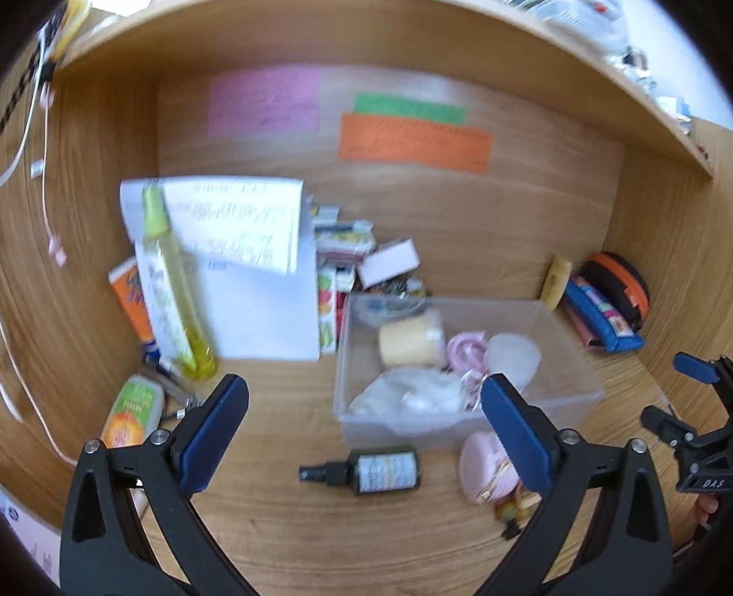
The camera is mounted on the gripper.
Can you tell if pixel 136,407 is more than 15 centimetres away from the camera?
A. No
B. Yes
B

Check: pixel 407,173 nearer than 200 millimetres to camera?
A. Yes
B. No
B

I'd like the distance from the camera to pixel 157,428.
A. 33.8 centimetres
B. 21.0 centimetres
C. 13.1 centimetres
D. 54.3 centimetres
B

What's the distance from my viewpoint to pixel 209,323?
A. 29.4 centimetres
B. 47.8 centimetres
A

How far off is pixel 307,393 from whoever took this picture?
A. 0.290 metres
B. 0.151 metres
A

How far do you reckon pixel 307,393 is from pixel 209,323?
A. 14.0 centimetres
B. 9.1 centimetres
A

